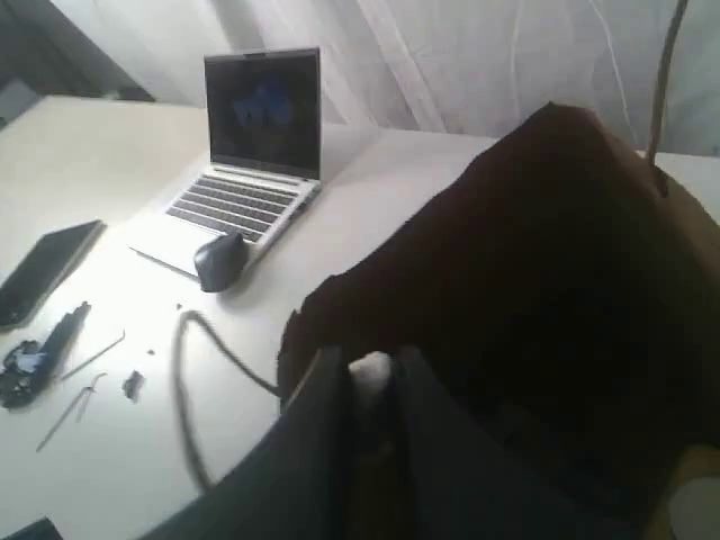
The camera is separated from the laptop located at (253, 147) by 91.4 cm.
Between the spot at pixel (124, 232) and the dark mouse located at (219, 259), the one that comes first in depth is the dark mouse located at (219, 259).
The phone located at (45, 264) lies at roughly 99.7 cm from the camera.
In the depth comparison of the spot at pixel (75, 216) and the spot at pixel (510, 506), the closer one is the spot at pixel (510, 506).
